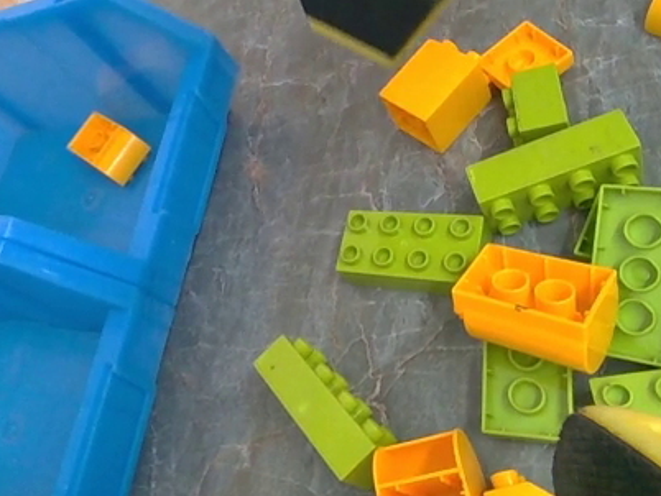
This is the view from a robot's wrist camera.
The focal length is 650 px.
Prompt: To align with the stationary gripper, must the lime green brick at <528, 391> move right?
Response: No.

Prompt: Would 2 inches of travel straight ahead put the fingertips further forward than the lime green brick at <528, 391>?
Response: No.

